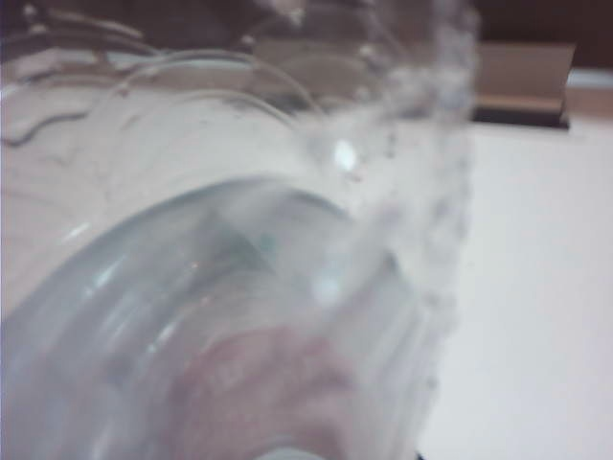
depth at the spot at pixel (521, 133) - 40.6 centimeters
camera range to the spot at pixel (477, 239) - 27.8 centimeters
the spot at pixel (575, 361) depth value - 19.7 centimeters
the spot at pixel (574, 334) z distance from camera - 20.9 centimeters
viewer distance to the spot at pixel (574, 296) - 23.0 centimeters
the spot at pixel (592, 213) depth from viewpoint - 29.2 centimeters
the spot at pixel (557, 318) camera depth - 21.9 centimeters
